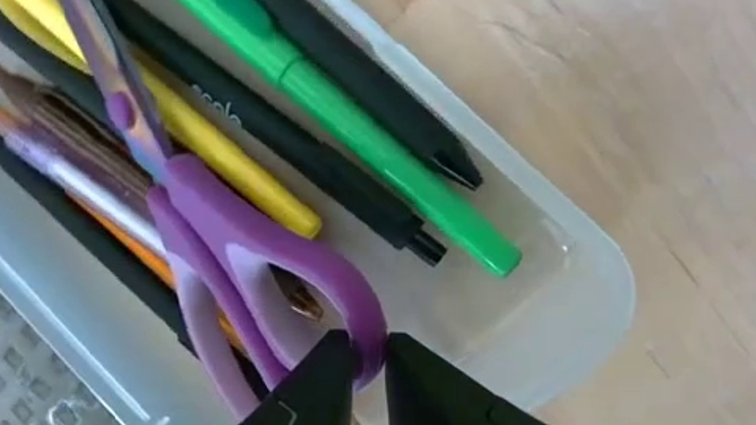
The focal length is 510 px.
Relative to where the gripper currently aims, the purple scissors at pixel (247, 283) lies 3 centimetres to the left and 1 centimetre up.
